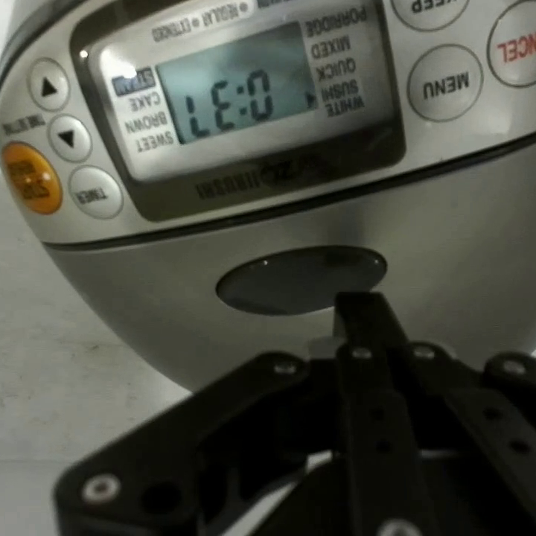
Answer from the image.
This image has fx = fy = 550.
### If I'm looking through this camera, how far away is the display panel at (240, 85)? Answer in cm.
It's 15.6 cm away.

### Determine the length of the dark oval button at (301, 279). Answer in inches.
Maybe 2.4 in.

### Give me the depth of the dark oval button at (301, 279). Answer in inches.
Maybe 7.5 in.

